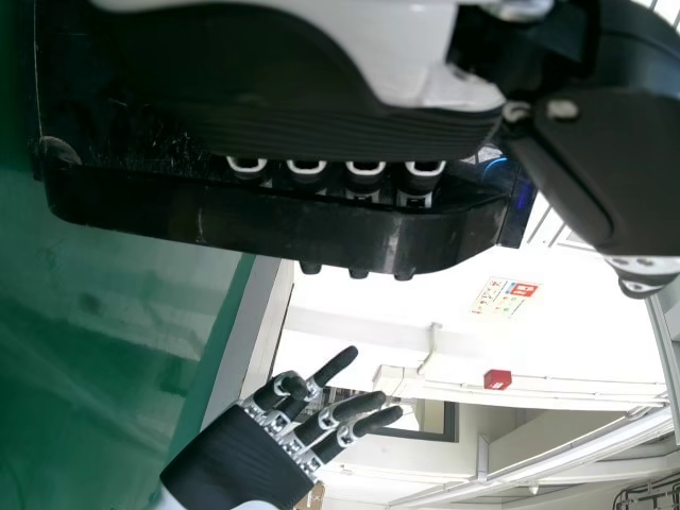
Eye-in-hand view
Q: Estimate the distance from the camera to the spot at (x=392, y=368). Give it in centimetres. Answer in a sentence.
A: As far as I can tell, the spot at (x=392, y=368) is 125.7 cm from the camera.
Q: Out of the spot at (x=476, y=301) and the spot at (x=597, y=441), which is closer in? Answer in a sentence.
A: Depth-wise, of the spot at (x=476, y=301) and the spot at (x=597, y=441), the nearer is the spot at (x=476, y=301).
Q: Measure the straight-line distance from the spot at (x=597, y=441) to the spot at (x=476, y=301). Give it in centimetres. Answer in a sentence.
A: The distance separating the spot at (x=597, y=441) and the spot at (x=476, y=301) is roughly 140.8 cm.
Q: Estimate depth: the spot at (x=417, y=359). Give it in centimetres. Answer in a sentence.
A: The photo places the spot at (x=417, y=359) at a depth of 118.8 cm.
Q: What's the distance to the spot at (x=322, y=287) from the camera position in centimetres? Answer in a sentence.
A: The camera sees the spot at (x=322, y=287) at a depth of 109.1 cm.
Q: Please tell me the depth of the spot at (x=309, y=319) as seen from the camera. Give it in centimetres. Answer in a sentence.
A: From the viewpoint of this photo, the spot at (x=309, y=319) is 118.2 cm away.
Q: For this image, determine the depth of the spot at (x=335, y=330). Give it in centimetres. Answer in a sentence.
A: The estimated depth of the spot at (x=335, y=330) from the camera is 117.1 cm.
